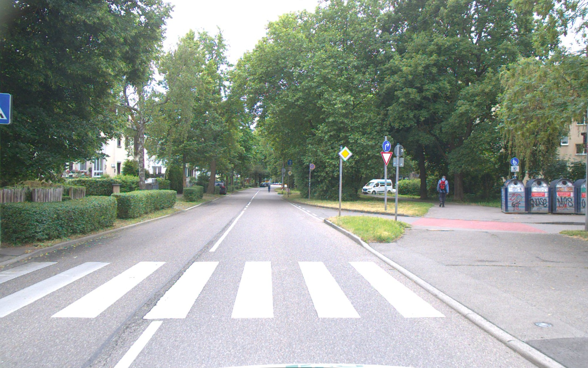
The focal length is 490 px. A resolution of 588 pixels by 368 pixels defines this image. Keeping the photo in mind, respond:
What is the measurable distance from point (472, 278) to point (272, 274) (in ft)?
10.7

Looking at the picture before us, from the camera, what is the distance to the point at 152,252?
10.7 meters

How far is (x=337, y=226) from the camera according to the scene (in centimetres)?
1686

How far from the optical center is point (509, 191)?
25.1 meters

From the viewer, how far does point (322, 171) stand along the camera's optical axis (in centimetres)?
3982

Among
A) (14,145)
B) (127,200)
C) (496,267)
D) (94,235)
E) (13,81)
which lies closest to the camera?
(496,267)

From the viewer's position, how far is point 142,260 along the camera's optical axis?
382 inches

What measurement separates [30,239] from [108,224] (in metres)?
4.91

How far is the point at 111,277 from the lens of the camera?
25.8ft

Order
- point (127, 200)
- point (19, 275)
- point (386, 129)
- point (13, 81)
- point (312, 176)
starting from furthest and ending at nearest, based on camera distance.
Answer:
1. point (312, 176)
2. point (386, 129)
3. point (127, 200)
4. point (13, 81)
5. point (19, 275)

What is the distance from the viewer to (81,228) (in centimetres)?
1301

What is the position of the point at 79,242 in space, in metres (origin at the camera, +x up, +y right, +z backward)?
(-1.44, -5.44, -12.26)

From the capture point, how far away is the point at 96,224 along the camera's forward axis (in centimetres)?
1416

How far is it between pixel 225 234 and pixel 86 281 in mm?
7151

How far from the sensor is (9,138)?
1170 centimetres

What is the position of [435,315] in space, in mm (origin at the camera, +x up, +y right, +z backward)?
(-1556, 1660, -6013)

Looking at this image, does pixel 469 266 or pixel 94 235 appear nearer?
pixel 469 266

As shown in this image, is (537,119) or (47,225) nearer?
(47,225)

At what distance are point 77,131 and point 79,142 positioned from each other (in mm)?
426

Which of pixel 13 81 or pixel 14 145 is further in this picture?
pixel 13 81

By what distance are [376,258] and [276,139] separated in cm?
4373

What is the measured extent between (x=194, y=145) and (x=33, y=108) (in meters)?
24.9

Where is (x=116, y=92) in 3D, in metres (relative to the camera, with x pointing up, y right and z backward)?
(2.76, -5.99, -16.22)
